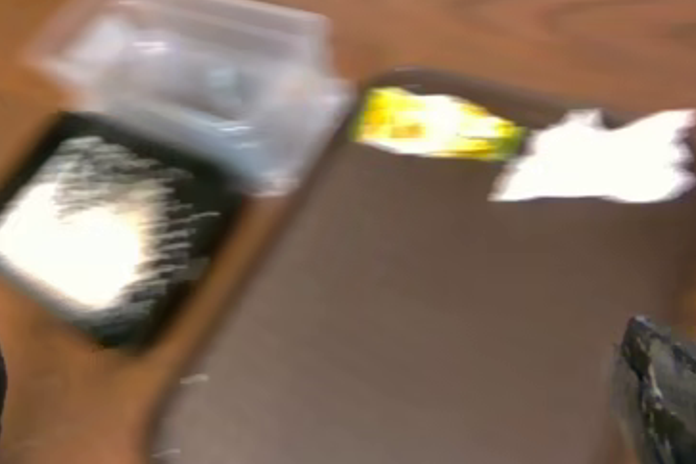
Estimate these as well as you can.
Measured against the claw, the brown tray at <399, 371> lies right.
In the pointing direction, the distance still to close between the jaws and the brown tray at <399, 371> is 26.1cm.
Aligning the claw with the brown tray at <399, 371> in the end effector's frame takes 7.0cm right and 25.4cm down.
